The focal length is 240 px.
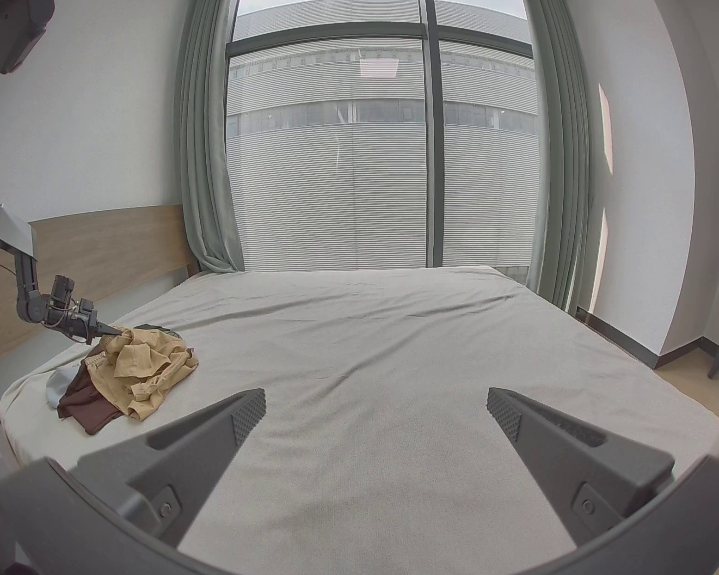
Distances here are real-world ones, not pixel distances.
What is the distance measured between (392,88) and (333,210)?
3.000ft

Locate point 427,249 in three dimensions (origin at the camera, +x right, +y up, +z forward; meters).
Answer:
(0.452, 0.252, 1.542)

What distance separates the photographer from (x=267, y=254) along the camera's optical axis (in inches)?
63.54

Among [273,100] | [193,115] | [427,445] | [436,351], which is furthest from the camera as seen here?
[273,100]

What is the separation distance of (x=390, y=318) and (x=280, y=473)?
0.595 metres

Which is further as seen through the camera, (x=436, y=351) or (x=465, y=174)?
(x=465, y=174)

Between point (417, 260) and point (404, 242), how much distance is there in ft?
0.518

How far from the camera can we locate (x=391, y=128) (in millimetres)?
1347

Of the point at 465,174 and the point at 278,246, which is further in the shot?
the point at 278,246

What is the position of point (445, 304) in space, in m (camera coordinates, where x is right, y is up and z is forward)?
(0.341, -0.071, 0.917)

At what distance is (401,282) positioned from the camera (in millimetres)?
1222

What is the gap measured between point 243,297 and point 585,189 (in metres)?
2.157

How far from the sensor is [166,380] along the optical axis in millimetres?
484

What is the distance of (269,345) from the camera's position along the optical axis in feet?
2.270

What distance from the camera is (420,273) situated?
1366 mm

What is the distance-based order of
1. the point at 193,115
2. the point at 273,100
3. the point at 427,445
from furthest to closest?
1. the point at 273,100
2. the point at 193,115
3. the point at 427,445

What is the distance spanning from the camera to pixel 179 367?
0.524 metres

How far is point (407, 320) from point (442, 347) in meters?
0.194

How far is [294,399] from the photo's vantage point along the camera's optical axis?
1.611 ft

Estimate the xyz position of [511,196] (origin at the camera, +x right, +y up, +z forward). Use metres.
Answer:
(0.994, 0.590, 1.321)

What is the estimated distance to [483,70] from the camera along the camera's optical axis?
1096 mm

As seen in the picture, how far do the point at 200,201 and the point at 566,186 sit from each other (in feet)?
7.734
